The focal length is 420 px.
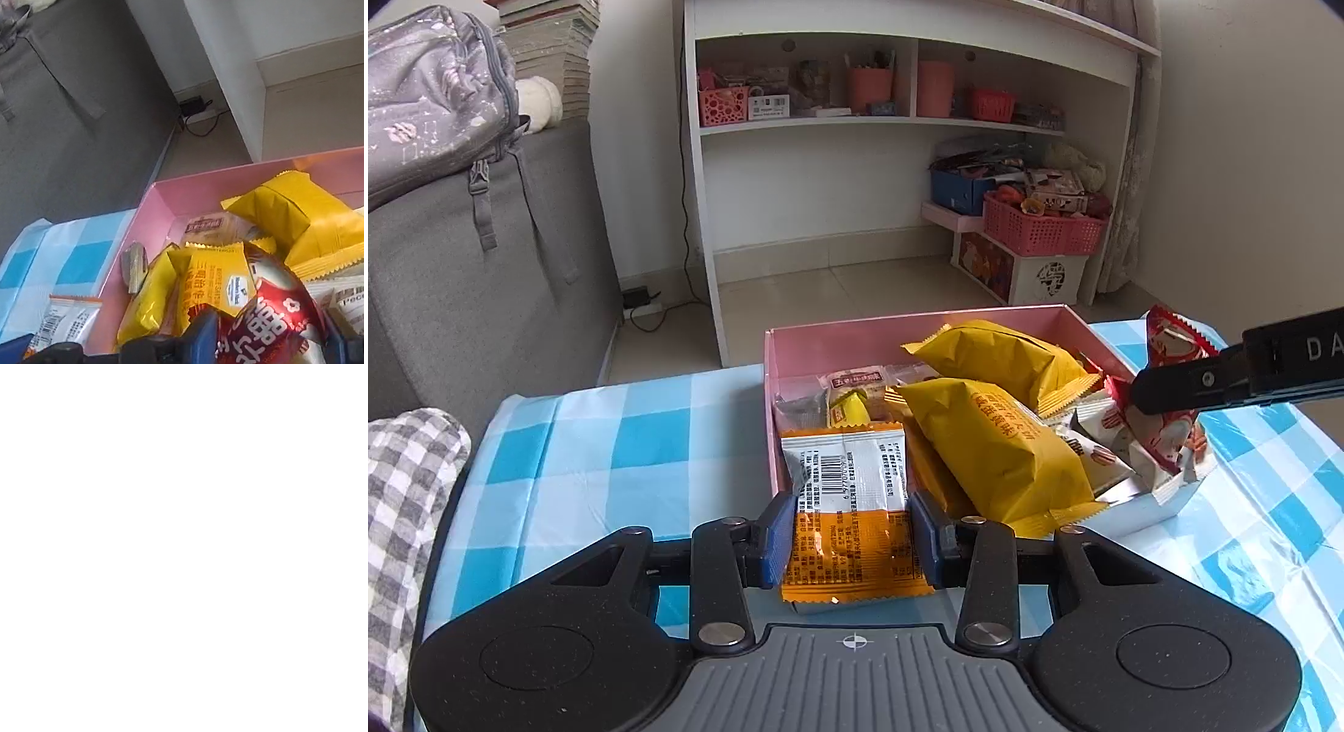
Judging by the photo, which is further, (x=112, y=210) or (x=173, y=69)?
(x=173, y=69)

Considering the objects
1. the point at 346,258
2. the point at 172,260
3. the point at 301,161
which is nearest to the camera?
the point at 346,258

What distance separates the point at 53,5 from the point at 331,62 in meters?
0.797

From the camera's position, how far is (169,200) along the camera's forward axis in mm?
407

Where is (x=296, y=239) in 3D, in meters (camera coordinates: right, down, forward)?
(0.067, 0.034, 0.243)

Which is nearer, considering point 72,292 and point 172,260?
point 172,260

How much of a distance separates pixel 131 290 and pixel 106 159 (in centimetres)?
58.4

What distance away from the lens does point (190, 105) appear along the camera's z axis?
1.266 meters

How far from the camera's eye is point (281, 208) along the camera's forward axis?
0.263 m

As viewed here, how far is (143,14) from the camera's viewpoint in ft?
3.747

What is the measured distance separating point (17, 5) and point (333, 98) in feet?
2.653

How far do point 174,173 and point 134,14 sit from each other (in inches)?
18.59

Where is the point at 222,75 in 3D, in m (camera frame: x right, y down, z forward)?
(0.078, -0.218, 0.851)

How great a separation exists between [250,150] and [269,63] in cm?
39.5

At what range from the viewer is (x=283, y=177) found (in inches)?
11.53

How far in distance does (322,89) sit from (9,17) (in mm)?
842

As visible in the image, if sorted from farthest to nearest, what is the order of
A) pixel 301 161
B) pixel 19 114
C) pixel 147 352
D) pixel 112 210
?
pixel 112 210
pixel 19 114
pixel 301 161
pixel 147 352

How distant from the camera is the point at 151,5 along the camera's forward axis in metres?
1.124

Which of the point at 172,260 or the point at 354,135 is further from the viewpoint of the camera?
the point at 354,135

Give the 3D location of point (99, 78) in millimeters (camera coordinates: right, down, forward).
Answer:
(-183, -226, 900)

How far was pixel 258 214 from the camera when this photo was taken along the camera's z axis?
29.0 centimetres

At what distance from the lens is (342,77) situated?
1.131 m

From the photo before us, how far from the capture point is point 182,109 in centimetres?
127.0
